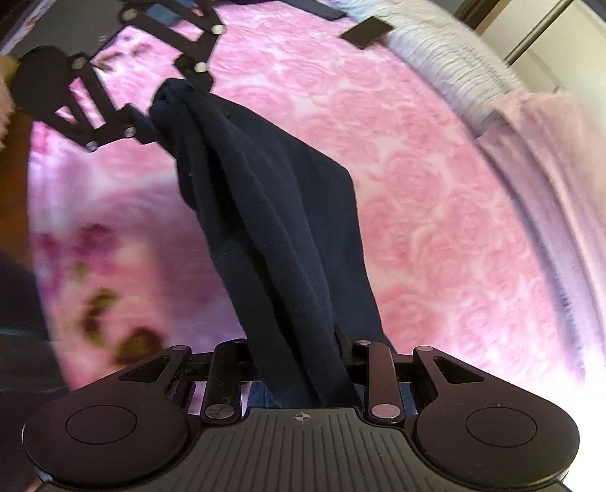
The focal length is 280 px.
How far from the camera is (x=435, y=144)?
48.9 cm

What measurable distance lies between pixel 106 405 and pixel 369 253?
33.5cm

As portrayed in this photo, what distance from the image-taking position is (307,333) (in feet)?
0.316

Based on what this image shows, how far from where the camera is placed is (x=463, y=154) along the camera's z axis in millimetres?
509

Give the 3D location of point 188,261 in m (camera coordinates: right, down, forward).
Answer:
(-0.114, 0.003, 0.275)

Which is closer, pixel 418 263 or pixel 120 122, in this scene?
pixel 120 122

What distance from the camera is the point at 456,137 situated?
1.729ft

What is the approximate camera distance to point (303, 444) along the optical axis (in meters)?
0.046

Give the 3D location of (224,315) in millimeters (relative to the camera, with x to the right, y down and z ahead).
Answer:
(-73, 56, 267)

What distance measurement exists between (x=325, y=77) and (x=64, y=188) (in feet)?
1.639

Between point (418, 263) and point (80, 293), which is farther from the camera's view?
point (418, 263)

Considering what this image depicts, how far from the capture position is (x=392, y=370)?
74 mm

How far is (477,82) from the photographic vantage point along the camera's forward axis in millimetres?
514

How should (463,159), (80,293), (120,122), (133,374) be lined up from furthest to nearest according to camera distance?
(463,159) > (80,293) > (120,122) > (133,374)

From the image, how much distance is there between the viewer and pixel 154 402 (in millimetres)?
54

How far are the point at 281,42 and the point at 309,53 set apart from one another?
7.2 centimetres

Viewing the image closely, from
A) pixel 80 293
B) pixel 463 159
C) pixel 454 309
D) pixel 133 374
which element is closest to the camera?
pixel 133 374

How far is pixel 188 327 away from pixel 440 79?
784 millimetres

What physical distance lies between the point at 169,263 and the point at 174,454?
256mm

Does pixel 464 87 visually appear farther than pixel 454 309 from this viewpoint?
Yes

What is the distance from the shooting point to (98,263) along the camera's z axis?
244 mm

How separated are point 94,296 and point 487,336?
54.4 centimetres

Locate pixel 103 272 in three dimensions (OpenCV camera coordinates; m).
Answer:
(-0.206, 0.014, 0.243)
